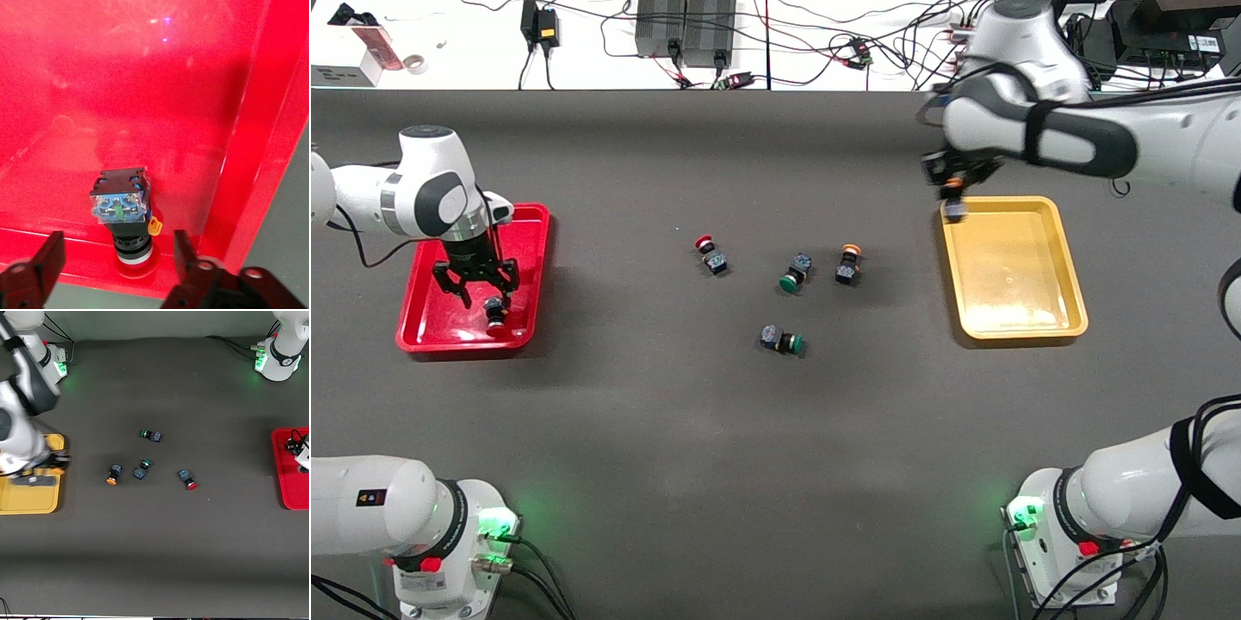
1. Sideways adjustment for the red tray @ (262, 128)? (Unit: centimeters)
7.6 centimetres to the right.
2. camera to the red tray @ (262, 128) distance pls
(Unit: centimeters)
12.9 centimetres.
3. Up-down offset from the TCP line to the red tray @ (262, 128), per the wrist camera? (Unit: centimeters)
8.0 centimetres up.
